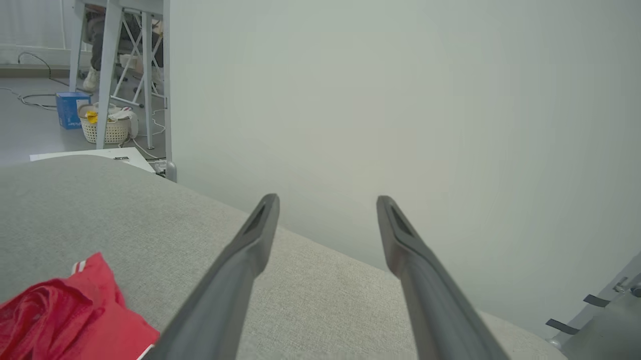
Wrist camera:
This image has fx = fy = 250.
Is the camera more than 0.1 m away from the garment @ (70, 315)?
Yes.
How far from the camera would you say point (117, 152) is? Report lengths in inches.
33.7 in.
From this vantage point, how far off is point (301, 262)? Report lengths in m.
0.372 m.
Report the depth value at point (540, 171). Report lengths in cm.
42.4 cm.
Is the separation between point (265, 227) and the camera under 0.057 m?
No.
